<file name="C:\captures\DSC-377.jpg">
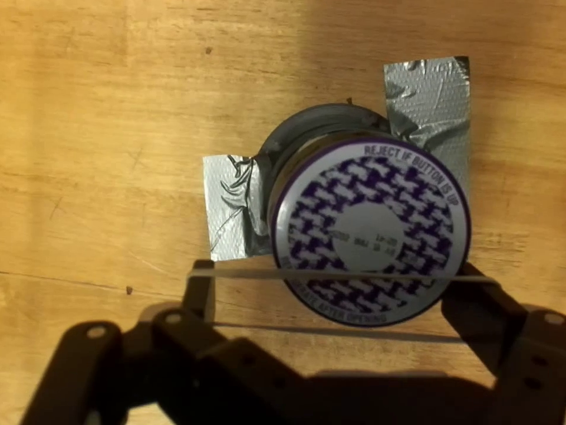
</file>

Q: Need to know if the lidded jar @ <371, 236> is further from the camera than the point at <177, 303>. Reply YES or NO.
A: NO
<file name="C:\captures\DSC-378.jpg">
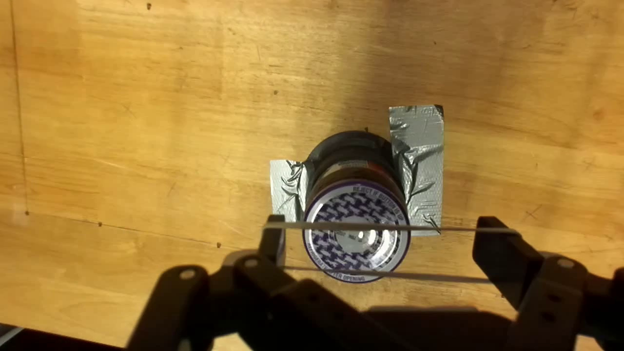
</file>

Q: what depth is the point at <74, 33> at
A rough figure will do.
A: 14 in
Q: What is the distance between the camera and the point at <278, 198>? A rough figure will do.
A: 14 in
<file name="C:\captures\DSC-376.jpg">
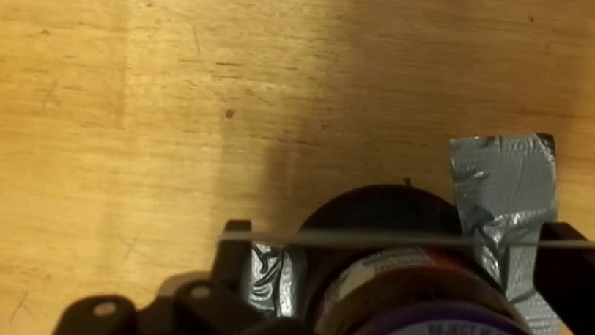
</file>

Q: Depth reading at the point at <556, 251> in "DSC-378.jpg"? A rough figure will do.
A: 13 in
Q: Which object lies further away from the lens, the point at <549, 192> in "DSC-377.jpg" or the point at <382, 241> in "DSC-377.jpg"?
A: the point at <549, 192> in "DSC-377.jpg"
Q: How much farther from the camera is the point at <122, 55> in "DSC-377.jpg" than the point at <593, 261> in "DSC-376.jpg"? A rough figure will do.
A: 5 in
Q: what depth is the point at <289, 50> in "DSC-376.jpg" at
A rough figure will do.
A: 10 in
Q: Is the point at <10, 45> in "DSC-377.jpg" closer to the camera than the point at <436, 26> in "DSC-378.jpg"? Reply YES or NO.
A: YES
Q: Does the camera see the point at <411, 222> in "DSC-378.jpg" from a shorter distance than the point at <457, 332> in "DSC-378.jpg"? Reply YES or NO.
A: NO
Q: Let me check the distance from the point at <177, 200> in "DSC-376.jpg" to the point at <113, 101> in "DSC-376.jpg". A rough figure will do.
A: 2 in
